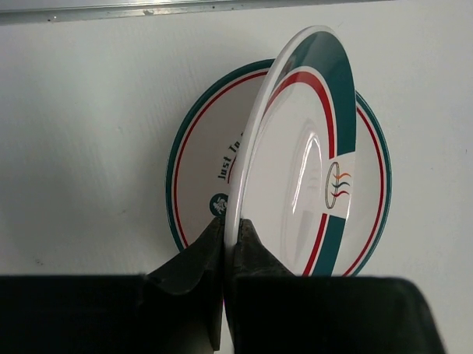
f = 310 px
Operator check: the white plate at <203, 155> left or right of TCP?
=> Left
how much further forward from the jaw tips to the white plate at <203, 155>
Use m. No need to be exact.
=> Roughly 0.08 meters
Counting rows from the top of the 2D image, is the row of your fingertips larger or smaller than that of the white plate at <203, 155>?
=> Larger
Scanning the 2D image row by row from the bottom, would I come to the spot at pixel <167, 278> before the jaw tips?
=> Yes
